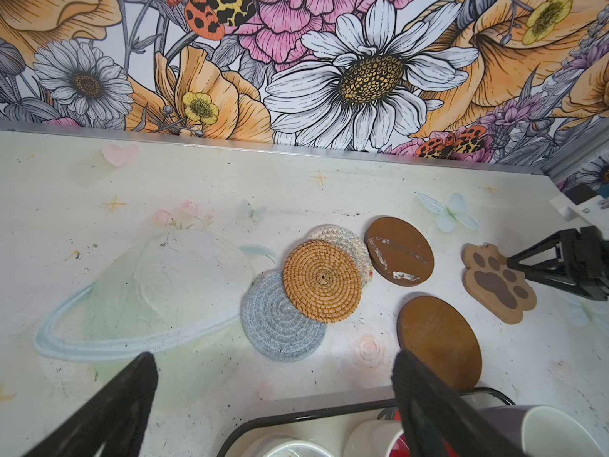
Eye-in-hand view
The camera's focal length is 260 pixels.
depth at the point at <541, 256> (inches) = 18.0
depth separation the point at <73, 419> to the point at <288, 195> (inches) = 14.7
viewer distance to the point at <412, 291> (inches) = 15.9
camera range to the point at <29, 145> (inches) = 13.6
